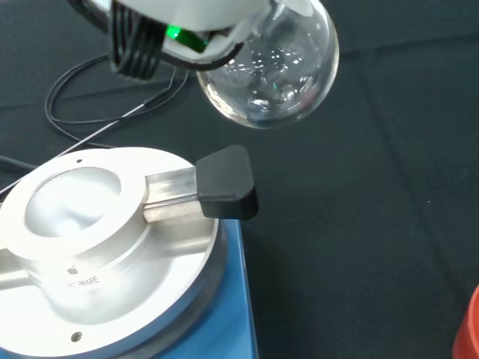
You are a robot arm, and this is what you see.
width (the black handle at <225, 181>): 3 centimetres
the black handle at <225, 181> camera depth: 24 centimetres
